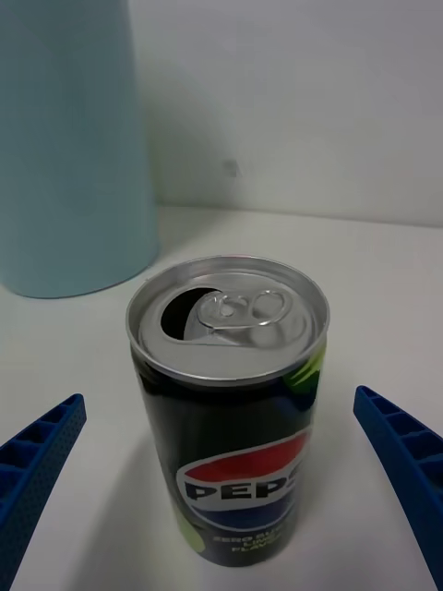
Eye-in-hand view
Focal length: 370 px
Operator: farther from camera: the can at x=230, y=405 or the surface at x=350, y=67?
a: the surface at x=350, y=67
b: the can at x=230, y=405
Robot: a
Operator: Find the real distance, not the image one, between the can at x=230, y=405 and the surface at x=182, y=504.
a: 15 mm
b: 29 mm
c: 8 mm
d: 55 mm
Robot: d
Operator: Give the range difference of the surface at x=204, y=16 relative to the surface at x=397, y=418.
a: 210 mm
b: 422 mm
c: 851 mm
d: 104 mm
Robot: a
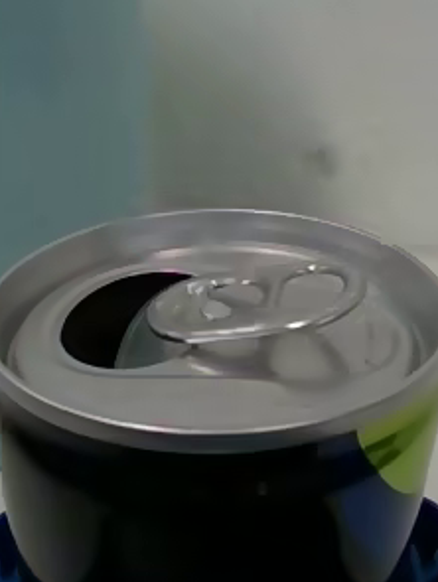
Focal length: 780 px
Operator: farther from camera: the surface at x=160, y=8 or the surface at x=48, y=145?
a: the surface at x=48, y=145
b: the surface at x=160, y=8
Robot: b
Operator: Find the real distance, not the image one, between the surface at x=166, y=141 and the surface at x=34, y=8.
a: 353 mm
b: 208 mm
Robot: b
